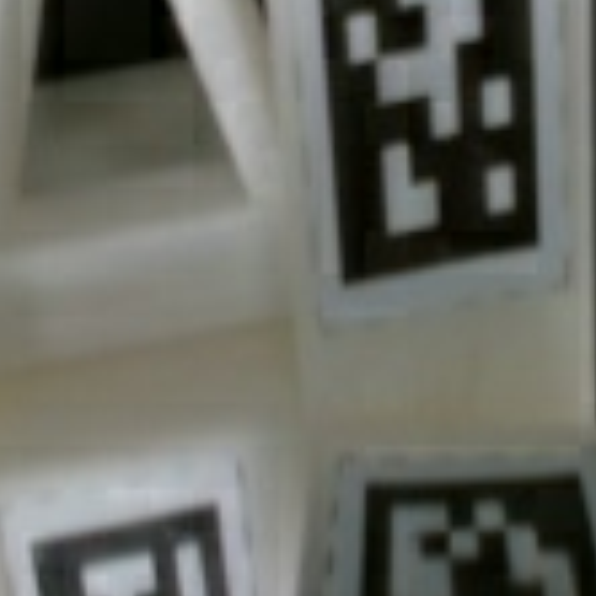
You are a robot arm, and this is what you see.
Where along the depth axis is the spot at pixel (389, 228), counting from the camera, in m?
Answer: The spot at pixel (389, 228) appears at a camera distance of 0.090 m.
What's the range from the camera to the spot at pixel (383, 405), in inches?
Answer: The spot at pixel (383, 405) sits 3.7 in from the camera.
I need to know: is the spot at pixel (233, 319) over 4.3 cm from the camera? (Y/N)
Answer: Y.
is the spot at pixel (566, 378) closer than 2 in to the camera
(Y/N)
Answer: N.
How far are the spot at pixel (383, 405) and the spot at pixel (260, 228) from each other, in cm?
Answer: Measured in 3D, the distance from the spot at pixel (383, 405) to the spot at pixel (260, 228) is 1.8 cm.
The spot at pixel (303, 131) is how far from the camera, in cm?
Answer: The spot at pixel (303, 131) sits 8.9 cm from the camera.
